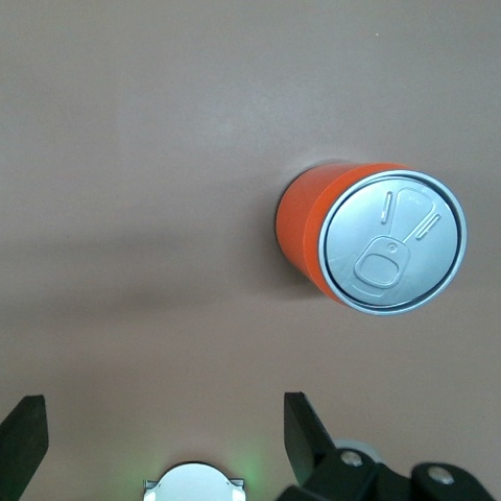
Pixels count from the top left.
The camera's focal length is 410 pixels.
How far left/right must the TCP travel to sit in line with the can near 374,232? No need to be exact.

Right 217 millimetres.

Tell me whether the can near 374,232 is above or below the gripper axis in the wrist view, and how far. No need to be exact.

Up 48 millimetres.

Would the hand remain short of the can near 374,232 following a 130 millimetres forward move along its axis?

Yes.

